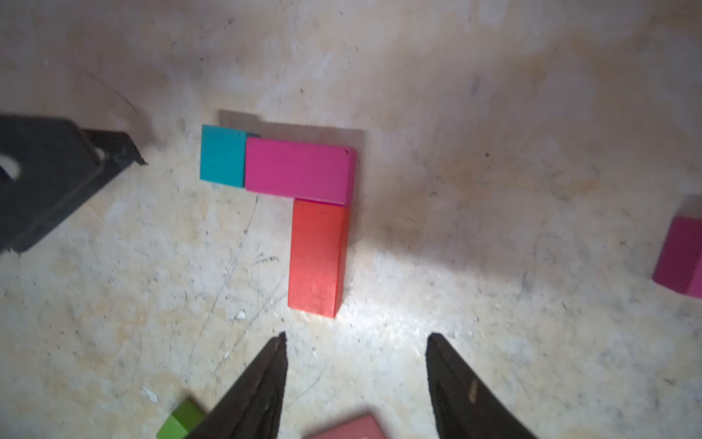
<question>What lateral offset separates the smaller teal block located at (x=223, y=147) from the gripper's fingertips? No need to be exact. Use a full sentence.</question>
<answer>The left/right displacement of the smaller teal block located at (x=223, y=147) relative to the tool tip is 3 in to the left.</answer>
<question>Estimate the straight-line distance from the gripper tips to the pink block located at (x=305, y=171). No need to be exact. Use a full sentence.</question>
<answer>From the fingertips, the distance to the pink block located at (x=305, y=171) comes to 3 in.</answer>
